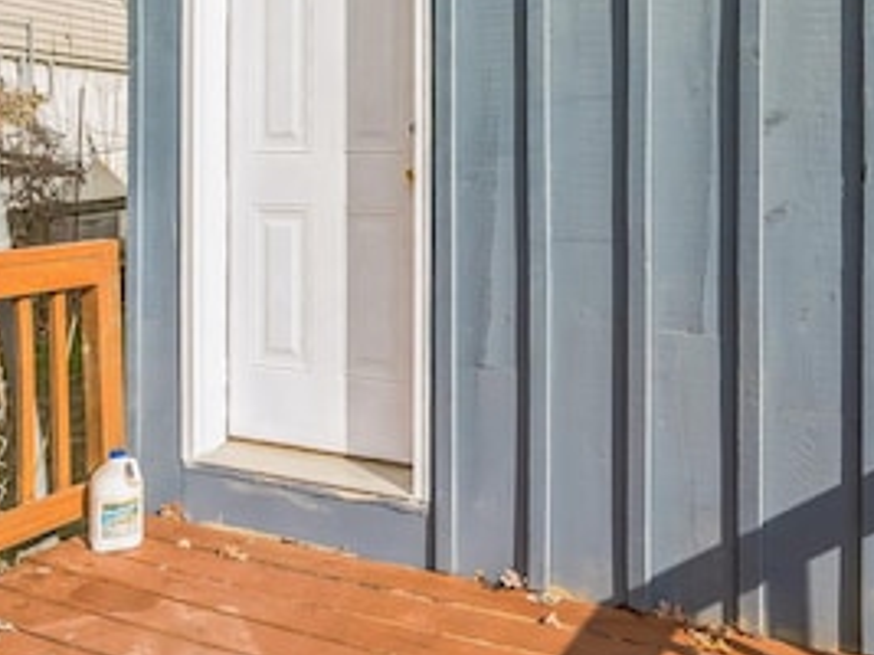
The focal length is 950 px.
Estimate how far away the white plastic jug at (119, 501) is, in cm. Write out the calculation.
Edge pixels: (116, 448), (116, 552)
Actual size ≈ 31.1 cm
Size in pixels = 552 - 448 = 104 px
Depth = focal length × actual size / size in pixels = 950 × 31.1 / 104 = 284.1 cm
